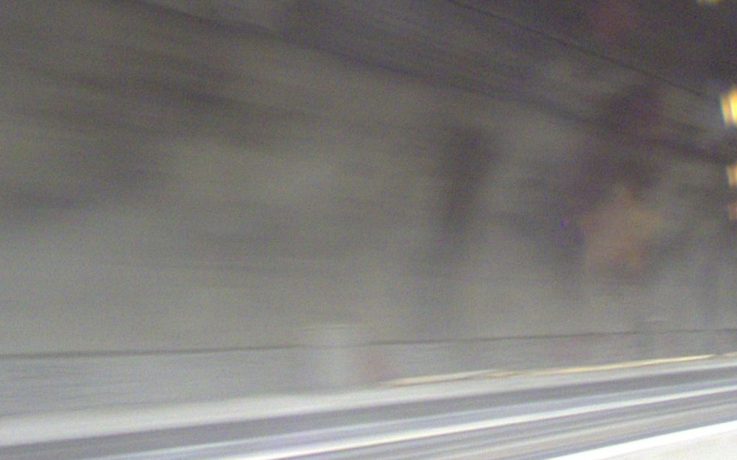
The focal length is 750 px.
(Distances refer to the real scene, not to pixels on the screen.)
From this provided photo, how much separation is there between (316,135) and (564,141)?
18.3ft

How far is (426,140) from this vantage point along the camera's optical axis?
1294 cm

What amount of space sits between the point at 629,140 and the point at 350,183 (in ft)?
22.4

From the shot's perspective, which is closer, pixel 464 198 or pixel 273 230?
pixel 273 230

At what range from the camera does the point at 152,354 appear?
34.7 feet

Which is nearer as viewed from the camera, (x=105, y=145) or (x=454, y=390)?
(x=105, y=145)

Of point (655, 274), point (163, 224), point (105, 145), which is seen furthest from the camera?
point (655, 274)

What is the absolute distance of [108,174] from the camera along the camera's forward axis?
399 inches

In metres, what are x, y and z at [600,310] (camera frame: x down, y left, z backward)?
(1.82, -5.44, -17.18)

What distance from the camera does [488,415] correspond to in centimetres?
946

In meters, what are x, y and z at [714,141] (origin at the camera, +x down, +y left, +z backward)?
(-2.01, -8.15, -17.54)

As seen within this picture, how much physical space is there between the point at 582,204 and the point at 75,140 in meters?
10.5

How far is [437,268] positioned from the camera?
46.0 ft

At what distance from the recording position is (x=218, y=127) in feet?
35.4

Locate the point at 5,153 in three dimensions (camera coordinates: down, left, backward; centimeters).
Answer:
(-88, 437, -933)

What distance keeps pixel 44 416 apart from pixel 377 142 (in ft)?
20.9

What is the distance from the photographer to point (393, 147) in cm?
1265

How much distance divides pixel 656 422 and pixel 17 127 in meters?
8.52

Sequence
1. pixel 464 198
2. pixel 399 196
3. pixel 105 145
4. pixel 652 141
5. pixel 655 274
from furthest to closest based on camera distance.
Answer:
pixel 655 274, pixel 652 141, pixel 464 198, pixel 399 196, pixel 105 145

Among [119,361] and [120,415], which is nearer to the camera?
[120,415]

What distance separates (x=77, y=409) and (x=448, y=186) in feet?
23.9

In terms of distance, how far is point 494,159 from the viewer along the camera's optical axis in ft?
46.2

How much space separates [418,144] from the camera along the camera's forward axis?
507 inches
